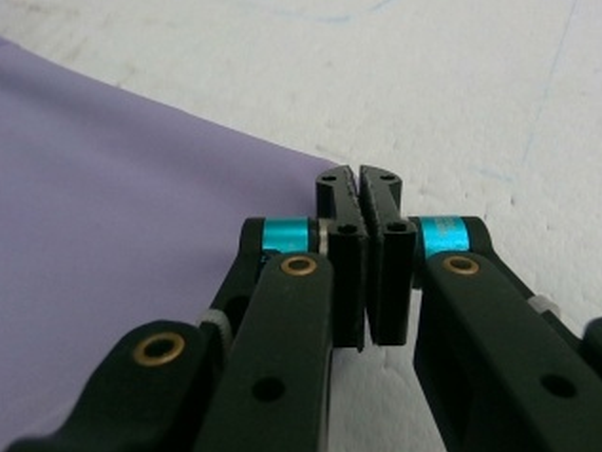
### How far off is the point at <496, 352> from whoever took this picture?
That's 0.055 metres.

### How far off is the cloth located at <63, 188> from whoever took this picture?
That's 0.149 metres.

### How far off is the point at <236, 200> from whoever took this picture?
That's 0.129 metres.

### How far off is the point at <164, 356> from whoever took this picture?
That's 0.060 metres.

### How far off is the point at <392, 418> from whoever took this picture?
That's 0.100 metres.

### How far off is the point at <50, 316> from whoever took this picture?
That's 0.125 metres.

